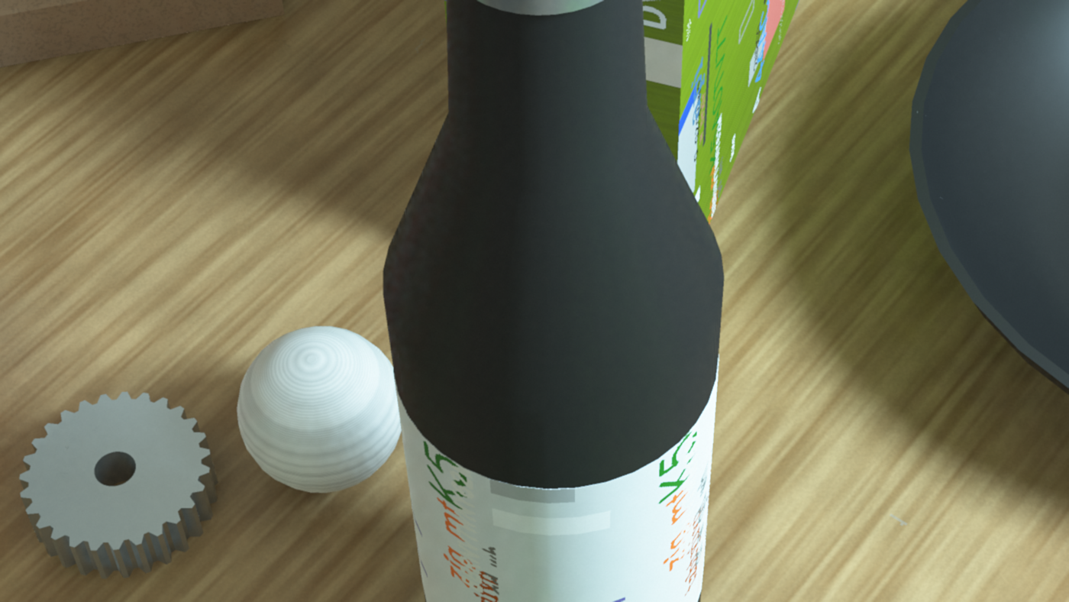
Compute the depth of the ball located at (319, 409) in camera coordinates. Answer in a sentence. I'd say 46.1 centimeters.
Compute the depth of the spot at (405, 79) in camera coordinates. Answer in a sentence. I'd say 57.7 centimeters.
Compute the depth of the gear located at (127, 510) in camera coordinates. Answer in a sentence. I'd say 47.3 centimeters.
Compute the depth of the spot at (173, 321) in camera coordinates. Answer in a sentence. I'd say 52.4 centimeters.
